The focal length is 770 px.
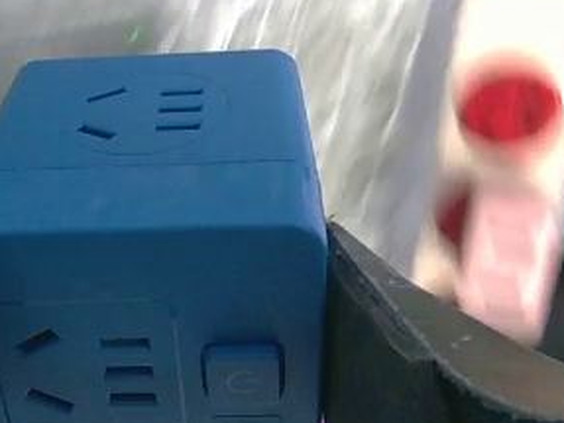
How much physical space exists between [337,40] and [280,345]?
0.18 metres

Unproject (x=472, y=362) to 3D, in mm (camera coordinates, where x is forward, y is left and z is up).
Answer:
(85, -20, -16)

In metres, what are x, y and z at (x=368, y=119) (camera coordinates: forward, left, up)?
(0.307, -0.033, 0.037)

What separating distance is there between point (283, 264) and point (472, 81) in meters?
0.20

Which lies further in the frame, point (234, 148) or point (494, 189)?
point (494, 189)

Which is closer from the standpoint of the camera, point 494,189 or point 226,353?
point 226,353

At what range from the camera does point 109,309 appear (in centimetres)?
11.5

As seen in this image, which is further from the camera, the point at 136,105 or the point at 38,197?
the point at 136,105

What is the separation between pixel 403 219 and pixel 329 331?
0.748 ft

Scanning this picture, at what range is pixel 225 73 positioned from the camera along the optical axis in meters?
0.15

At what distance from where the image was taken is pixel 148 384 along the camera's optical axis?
0.12 m

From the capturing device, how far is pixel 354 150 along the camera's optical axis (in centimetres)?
30.7

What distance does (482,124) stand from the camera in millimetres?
295

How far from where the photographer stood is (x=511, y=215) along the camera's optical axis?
0.28 meters

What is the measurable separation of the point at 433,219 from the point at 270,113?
7.61 inches

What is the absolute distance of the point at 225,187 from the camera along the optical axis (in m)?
0.12

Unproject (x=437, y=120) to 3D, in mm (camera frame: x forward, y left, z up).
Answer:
(350, -68, 41)

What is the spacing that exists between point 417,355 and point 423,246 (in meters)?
0.25

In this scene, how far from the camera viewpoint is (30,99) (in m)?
0.14

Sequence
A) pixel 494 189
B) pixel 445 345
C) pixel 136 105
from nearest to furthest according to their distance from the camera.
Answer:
pixel 445 345 < pixel 136 105 < pixel 494 189

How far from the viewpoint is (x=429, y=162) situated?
35.6 cm

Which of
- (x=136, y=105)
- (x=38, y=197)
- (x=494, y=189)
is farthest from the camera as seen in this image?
(x=494, y=189)

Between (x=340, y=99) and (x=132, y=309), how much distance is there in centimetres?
18.7
